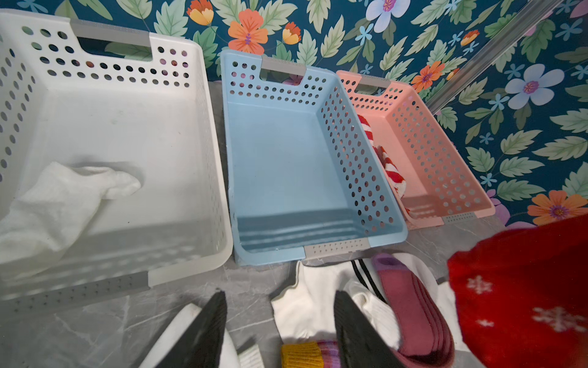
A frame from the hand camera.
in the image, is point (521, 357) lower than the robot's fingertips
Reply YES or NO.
YES
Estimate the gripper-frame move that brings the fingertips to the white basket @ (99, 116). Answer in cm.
left 25.1; up 3.9; forward 22.6
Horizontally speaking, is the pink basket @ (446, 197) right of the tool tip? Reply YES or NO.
YES
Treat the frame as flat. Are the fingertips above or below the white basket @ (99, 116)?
below
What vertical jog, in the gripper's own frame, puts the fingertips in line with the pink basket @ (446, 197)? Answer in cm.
down 11.2
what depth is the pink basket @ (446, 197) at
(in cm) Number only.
39.9
